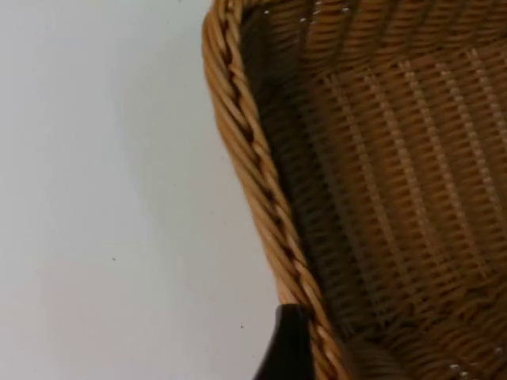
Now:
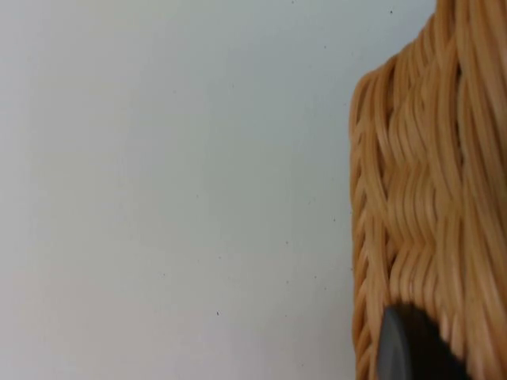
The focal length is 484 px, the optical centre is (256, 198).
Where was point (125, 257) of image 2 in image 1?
[14, 223]
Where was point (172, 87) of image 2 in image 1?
[36, 69]
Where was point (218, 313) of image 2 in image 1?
[114, 261]
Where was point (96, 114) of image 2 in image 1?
out of view
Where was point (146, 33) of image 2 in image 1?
[5, 29]
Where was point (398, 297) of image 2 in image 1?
moved
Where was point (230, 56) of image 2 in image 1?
[89, 31]
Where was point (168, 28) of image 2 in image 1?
[25, 20]
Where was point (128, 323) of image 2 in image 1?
[26, 279]
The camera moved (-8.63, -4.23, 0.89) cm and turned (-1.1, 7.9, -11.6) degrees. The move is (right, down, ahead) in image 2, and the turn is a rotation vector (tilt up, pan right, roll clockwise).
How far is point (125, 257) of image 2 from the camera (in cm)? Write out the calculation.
In image 1: (14, 223)
Lens distortion: small
Corrected for the turn = (14, 223) rotated by (1.1, -7.9, 11.6) degrees = (-75, 155)
Shift in x = -75 − 125 = -200 px
Pixels from centre = -75 − 256 = -331 px
Depth = (focal length × move right − pixels from centre × move ahead) ÷ shift = (484 × (-8.63) − (-331) × 0.89) ÷ (-200) = (-4176.92 − (-294.59)) ÷ (-200) = -3882.33 ÷ (-200) = 19.4 cm
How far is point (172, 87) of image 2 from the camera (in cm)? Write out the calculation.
In image 1: (36, 69)
Lens distortion: small
Corrected for the turn = (36, 69) rotated by (1.1, -7.9, 11.6) degrees = (-17, -3)
Shift in x = -17 − 172 = -189 px
Pixels from centre = -17 − 256 = -273 px
Depth = (focal length × move right − pixels from centre × move ahead) ÷ shift = (484 × (-8.63) − (-273) × 0.89) ÷ (-189) = (-4176.92 − (-242.97)) ÷ (-189) = -3933.95 ÷ (-189) = 20.8 cm
